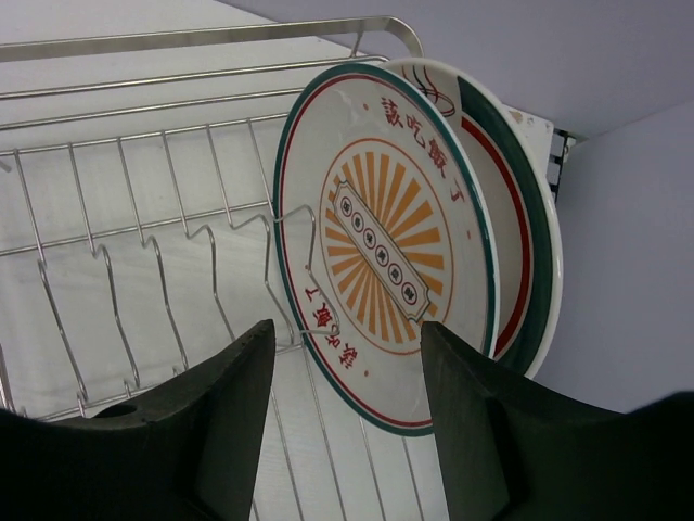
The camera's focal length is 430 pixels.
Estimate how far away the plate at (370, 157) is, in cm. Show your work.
True size ≈ 16.7 cm
Opposite edges: (335, 67), (424, 386)
Size in the image = √((424 - 335)² + (386 - 67)²) = 331 px
Distance = focal length · true size / size in the image = 430 · 16.7 / 331 = 21.7 cm
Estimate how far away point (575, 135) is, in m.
0.423
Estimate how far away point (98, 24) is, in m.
0.303
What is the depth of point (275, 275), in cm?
33.0
